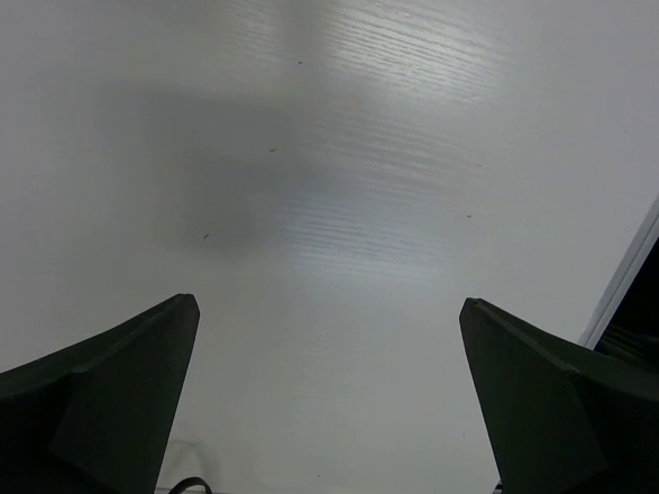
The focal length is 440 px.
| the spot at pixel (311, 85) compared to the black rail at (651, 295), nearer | the spot at pixel (311, 85) |
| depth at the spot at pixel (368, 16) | 0.22 metres |
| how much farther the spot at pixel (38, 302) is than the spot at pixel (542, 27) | 0.06 metres |
